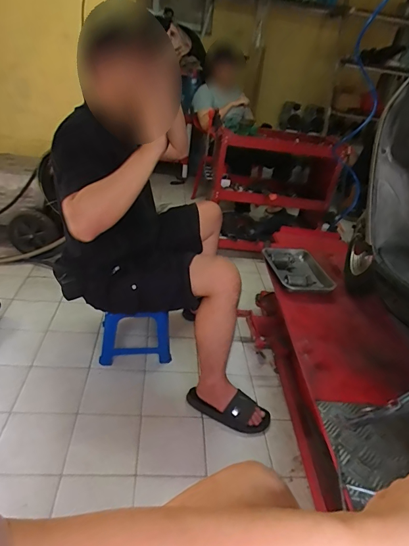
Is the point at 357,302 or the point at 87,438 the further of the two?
the point at 357,302

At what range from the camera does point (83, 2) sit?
80.38 inches

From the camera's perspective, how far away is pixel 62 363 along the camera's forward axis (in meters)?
1.355

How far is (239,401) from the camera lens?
1223 millimetres

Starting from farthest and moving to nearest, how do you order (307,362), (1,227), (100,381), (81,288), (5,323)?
(1,227), (5,323), (100,381), (81,288), (307,362)

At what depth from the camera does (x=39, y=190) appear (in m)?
1.818

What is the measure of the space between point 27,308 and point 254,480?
59.52 inches

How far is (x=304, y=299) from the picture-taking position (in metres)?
1.333

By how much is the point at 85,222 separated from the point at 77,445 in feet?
2.183

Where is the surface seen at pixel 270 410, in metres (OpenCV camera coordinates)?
(0.229, 0.476, 1.295)

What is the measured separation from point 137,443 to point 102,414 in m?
0.154

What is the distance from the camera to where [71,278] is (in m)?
1.184

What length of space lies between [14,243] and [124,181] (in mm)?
1457

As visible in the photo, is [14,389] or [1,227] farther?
[1,227]

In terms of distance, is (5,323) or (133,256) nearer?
(133,256)

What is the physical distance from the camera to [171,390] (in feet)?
4.306

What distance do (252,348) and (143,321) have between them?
472 mm

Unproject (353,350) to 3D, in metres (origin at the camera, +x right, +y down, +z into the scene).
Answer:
(0.456, 0.239, 1.142)

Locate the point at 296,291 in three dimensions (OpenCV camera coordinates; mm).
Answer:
(327, 67, 1330)

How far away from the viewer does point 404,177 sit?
1.002 meters

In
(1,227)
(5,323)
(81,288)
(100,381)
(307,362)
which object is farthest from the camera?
(1,227)

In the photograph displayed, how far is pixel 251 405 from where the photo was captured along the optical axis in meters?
1.241

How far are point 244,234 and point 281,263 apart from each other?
97.2cm
